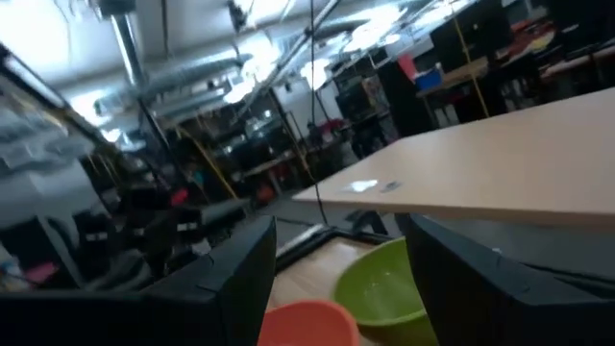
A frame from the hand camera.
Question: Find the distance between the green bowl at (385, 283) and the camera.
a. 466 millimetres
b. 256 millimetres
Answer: a.

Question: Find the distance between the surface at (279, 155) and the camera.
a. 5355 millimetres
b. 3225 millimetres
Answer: a.

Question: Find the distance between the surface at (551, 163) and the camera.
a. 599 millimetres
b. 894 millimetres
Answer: a.

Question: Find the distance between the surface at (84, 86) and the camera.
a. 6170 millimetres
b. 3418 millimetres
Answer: b.

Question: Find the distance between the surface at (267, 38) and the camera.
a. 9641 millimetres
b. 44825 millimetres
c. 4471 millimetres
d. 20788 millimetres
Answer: c.

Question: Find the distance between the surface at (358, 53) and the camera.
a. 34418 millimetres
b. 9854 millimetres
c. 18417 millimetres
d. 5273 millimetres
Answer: d.

